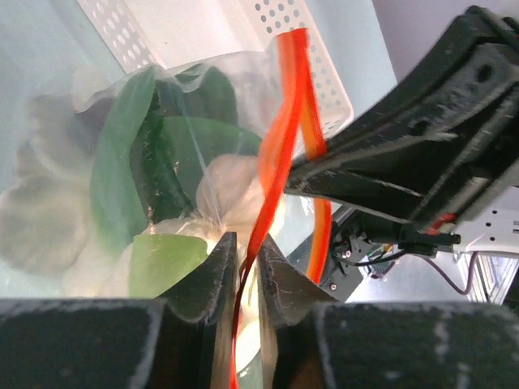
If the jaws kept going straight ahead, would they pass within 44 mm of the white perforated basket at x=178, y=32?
no

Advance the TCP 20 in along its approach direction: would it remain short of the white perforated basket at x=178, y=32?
no

